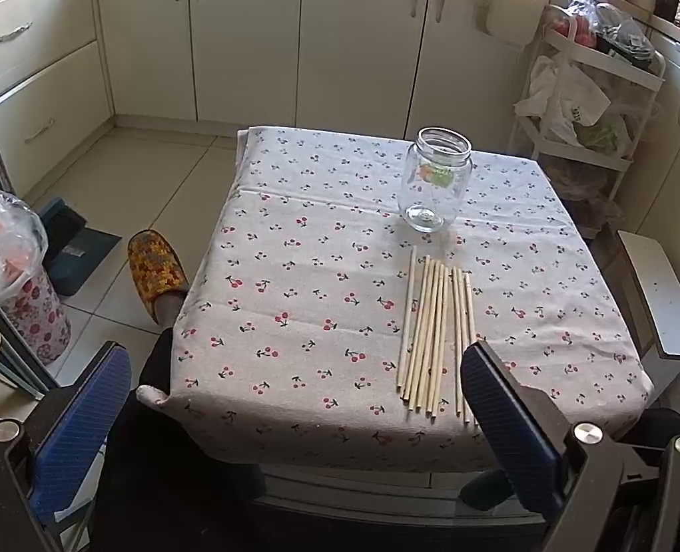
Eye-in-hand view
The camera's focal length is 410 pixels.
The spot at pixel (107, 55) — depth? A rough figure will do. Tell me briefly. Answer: It's roughly 116 cm from the lens.
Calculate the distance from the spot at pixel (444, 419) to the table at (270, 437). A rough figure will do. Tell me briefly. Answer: It comes to 15 cm.
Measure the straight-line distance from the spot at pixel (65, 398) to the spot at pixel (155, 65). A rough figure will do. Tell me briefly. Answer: The distance is about 147 cm.
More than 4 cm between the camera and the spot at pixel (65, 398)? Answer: Yes
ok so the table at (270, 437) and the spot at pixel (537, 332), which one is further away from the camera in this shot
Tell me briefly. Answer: I think the spot at pixel (537, 332).
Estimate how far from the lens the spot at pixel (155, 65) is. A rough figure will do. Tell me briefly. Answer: Somewhere near 120 cm.
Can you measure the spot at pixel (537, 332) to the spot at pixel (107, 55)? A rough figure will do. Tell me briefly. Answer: Around 156 cm.
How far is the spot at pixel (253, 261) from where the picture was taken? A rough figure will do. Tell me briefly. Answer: About 45 cm from the camera.
